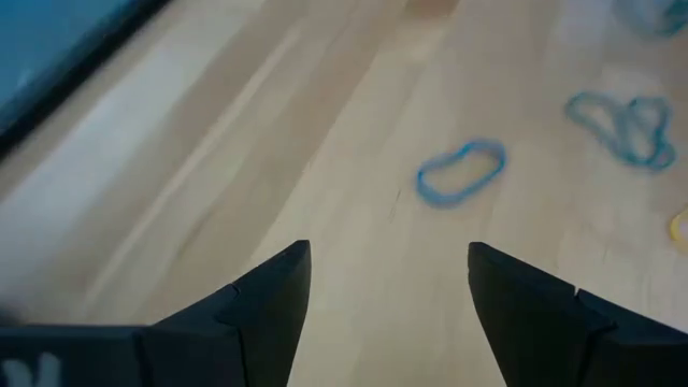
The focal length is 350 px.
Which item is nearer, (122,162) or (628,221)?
(628,221)

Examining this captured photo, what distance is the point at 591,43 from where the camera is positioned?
31.7cm

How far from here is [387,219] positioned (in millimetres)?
246

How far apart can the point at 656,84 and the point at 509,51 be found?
12.2 cm

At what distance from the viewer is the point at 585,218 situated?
0.783ft

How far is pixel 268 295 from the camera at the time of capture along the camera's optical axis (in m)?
0.070

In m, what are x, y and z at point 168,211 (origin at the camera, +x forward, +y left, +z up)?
(0.257, 0.133, -0.010)

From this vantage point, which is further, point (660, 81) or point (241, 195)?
point (660, 81)

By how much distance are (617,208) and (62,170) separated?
1.389 feet

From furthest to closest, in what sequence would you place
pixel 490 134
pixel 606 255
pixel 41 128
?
pixel 41 128 → pixel 490 134 → pixel 606 255

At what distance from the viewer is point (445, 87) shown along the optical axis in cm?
30.1

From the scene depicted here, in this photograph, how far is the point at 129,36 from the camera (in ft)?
1.151

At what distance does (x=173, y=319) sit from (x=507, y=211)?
0.766ft

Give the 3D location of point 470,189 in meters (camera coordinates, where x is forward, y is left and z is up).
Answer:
(0.254, -0.090, 0.006)

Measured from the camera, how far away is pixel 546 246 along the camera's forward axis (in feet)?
0.758

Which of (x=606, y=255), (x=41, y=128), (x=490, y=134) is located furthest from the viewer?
(x=41, y=128)

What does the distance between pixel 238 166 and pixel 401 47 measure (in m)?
0.187

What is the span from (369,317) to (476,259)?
131 millimetres

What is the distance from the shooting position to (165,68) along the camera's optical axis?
330 mm

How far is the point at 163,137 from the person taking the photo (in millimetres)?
291

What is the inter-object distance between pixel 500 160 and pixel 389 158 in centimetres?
8.4

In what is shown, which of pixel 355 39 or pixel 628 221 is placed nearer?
pixel 628 221

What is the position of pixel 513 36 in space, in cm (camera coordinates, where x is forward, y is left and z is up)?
(32.6, -15.7, 15.3)
